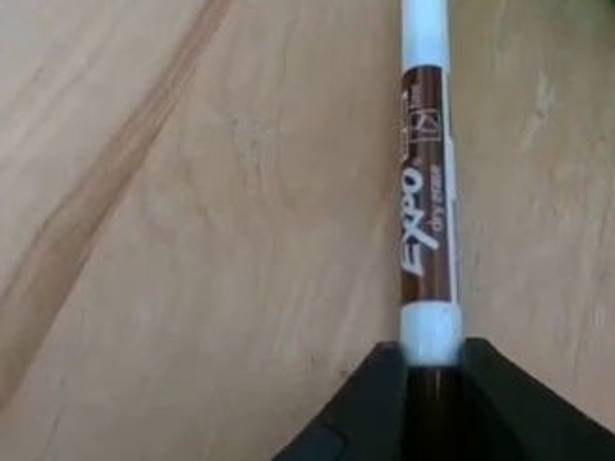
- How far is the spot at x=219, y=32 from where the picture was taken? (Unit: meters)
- 0.131 m
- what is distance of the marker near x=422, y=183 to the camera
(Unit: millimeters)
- 107 mm
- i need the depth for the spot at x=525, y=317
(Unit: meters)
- 0.113 m
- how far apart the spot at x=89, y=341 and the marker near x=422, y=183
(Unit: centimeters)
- 6.2 cm
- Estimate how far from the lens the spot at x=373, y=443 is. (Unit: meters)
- 0.065 m
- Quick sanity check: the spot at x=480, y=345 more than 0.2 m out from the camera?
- No
